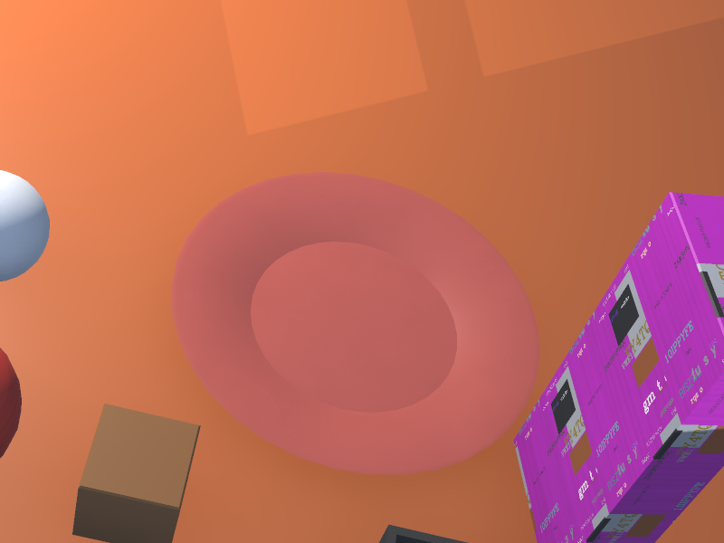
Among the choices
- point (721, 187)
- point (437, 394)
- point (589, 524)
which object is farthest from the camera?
point (721, 187)

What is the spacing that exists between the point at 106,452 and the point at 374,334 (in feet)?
0.592

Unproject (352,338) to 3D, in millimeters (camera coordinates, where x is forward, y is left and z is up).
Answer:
(649, 5, -36)

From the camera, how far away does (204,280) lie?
639mm

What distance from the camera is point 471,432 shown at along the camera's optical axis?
0.616 m

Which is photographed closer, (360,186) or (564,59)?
(360,186)

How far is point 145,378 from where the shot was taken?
606 mm

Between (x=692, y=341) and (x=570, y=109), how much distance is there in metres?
0.383

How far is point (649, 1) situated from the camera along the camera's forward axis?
0.935 m

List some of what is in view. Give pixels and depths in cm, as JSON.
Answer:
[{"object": "cube", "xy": [134, 477], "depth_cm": 52.0}]

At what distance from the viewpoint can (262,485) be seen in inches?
22.97

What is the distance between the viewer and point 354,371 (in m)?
0.635

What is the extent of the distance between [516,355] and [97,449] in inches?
9.46

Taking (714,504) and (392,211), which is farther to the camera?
(392,211)

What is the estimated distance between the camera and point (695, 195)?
0.494 meters

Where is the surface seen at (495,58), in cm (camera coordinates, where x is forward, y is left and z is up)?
(84.2, -9.3, 14.8)

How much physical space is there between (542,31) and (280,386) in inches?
15.37

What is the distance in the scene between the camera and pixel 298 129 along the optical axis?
29.46 inches
